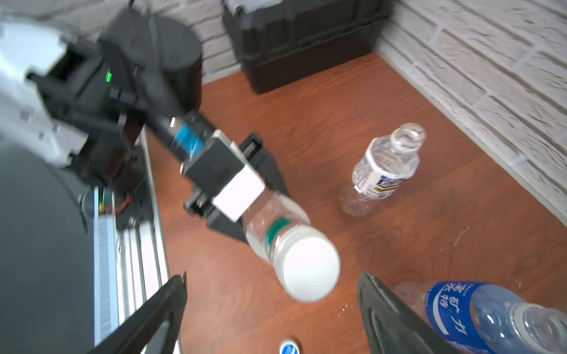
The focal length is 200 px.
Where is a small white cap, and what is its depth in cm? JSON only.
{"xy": [306, 257], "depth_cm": 11.4}
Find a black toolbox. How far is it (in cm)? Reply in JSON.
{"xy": [294, 38], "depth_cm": 45.9}
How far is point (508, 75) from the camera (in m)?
0.38
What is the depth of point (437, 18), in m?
0.45
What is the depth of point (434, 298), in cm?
23.6
